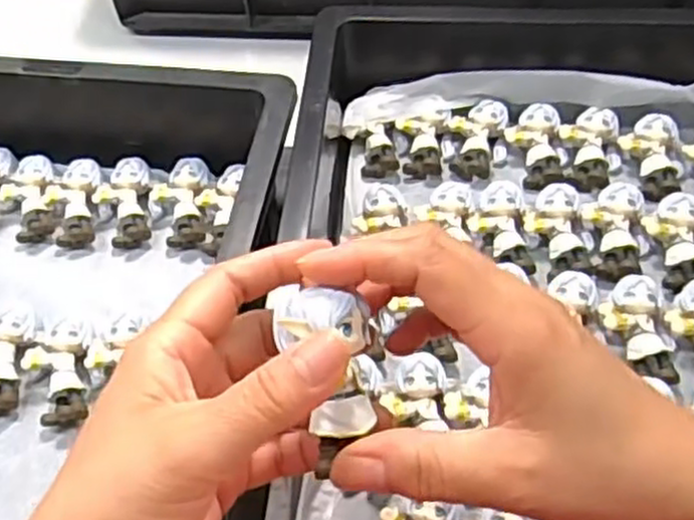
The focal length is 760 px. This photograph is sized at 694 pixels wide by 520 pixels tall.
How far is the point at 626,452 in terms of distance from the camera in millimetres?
245

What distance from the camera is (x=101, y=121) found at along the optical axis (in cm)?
51.2

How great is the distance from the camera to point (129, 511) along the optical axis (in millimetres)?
205

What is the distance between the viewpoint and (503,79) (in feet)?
1.68

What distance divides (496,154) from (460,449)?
0.31 m

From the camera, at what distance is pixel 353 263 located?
250mm

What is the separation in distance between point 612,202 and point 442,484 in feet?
0.94

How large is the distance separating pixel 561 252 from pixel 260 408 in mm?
289

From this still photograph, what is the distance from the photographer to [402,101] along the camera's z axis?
0.52m

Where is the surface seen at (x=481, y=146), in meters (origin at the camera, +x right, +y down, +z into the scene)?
(0.088, -0.077, 0.505)

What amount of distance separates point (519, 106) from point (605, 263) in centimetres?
12.3

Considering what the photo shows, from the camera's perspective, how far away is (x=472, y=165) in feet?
1.65

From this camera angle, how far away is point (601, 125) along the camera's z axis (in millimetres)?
507

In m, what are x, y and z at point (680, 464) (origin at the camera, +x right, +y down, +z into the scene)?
(0.102, 0.062, 0.249)

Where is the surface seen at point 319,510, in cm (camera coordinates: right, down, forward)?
(-1.4, 12.2, 39.2)

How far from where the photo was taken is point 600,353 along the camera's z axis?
0.26 m
